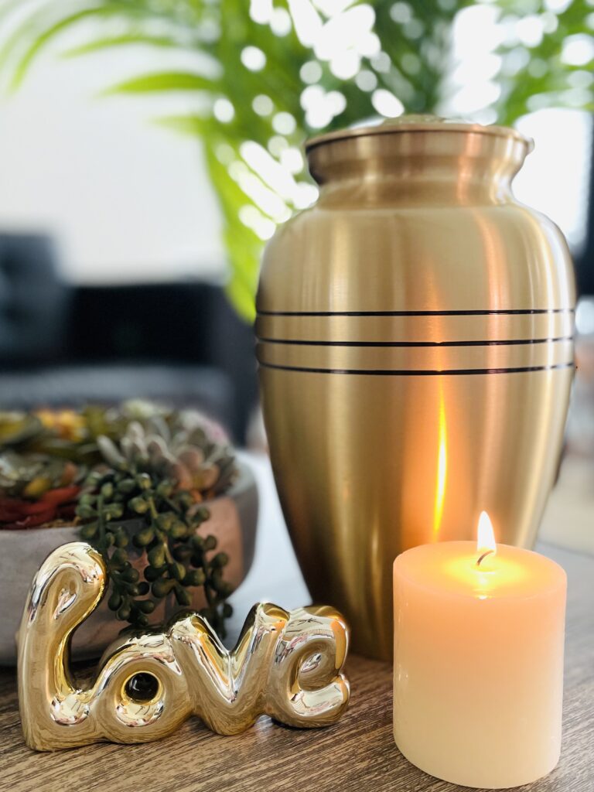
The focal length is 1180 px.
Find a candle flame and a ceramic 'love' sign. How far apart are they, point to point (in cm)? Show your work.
Candle flame: at (485, 537), depth ~ 51.7 cm
Ceramic 'love' sign: at (170, 666), depth ~ 50.5 cm
Difference across the image ~ 14.7 cm
Depth difference = 51.7 - 50.5 = 1.2 cm
Total distance = sqrt(difference across the image**2 + depth difference**2) = sqrt(14.7**2 + 1.2**2) = 14.7 cm
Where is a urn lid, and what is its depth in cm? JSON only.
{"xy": [419, 127], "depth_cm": 55.6}
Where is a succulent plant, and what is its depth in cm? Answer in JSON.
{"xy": [159, 514], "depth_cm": 55.4}
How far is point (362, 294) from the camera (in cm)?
54.3
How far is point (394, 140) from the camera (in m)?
0.56
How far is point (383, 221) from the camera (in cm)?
54.7
